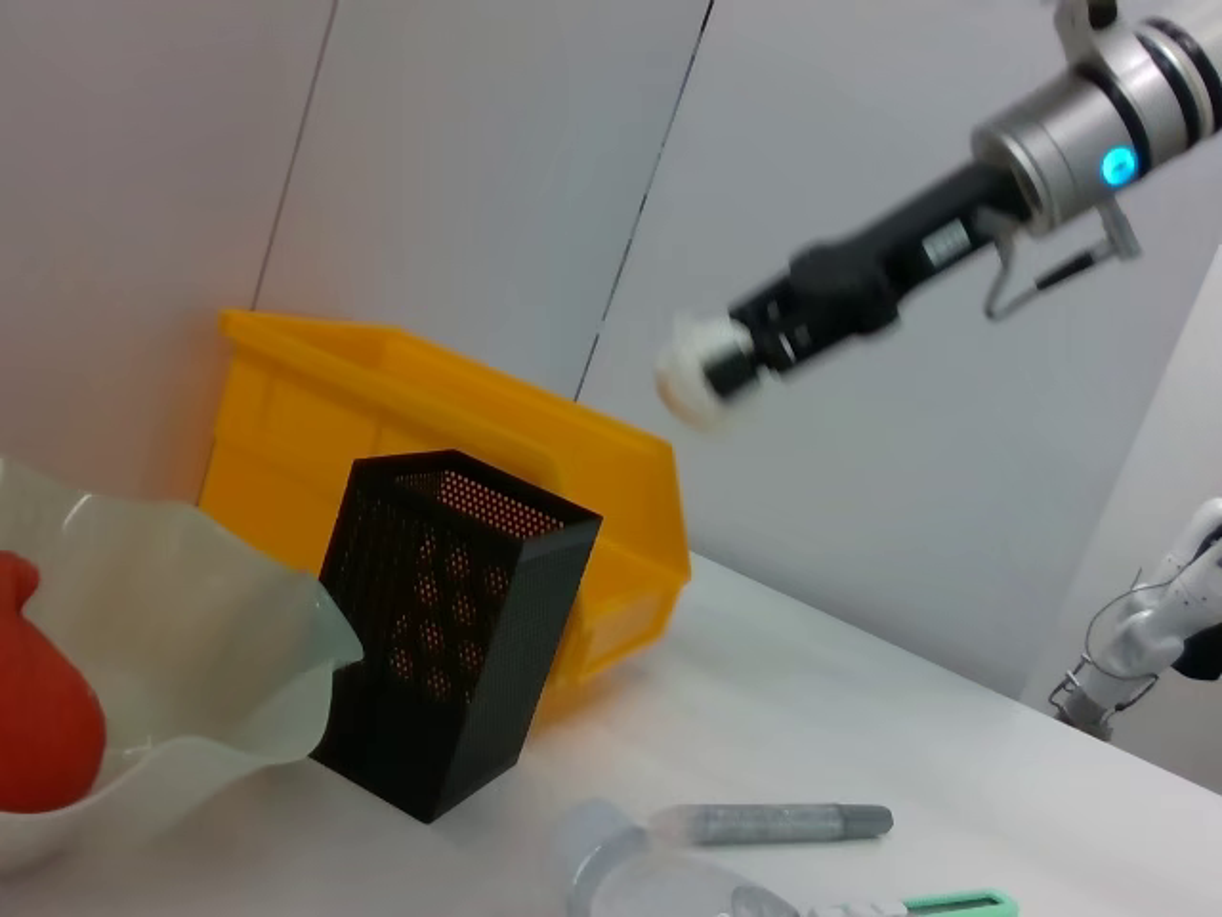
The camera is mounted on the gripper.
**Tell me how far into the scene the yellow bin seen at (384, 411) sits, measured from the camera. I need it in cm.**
About 50.7 cm.

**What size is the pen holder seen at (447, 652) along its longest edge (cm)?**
About 13.3 cm.

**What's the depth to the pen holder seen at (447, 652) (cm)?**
About 39.8 cm.

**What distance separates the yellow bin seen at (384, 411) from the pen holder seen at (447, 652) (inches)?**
About 5.7 in.

